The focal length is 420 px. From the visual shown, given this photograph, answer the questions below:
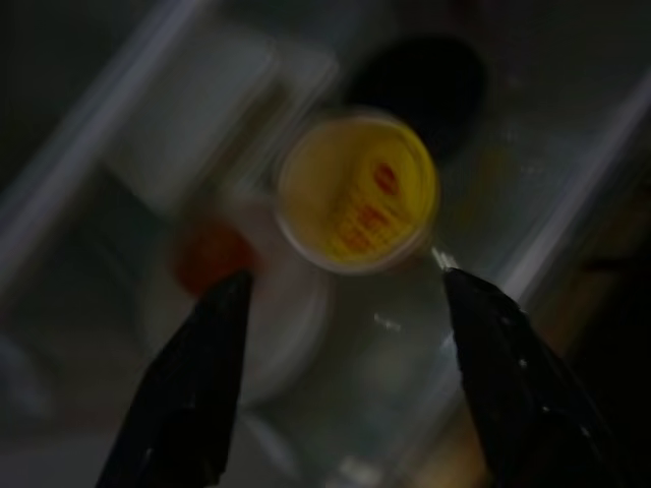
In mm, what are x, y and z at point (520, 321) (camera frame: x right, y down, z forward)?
(38, 16, 82)

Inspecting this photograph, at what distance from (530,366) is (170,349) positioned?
6.5 cm

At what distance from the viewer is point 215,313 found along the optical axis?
0.086m

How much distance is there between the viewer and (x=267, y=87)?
0.290m

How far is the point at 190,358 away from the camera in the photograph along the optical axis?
0.076 metres

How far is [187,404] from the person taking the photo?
0.066 metres

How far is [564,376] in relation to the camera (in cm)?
7.1

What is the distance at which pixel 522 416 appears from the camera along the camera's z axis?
0.222 ft

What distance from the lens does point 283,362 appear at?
0.898 feet

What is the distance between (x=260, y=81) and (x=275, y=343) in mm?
181

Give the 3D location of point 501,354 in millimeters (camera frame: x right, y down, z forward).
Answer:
(32, 21, 76)

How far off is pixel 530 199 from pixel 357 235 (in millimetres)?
145

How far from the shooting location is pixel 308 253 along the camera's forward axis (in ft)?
0.755

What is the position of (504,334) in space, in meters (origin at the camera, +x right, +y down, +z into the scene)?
(0.033, 0.018, 0.078)

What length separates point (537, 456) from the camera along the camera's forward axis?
0.219 ft

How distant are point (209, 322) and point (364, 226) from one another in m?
0.156

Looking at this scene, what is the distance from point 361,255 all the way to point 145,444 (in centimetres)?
16.9

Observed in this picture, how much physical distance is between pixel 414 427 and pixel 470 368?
0.199 m
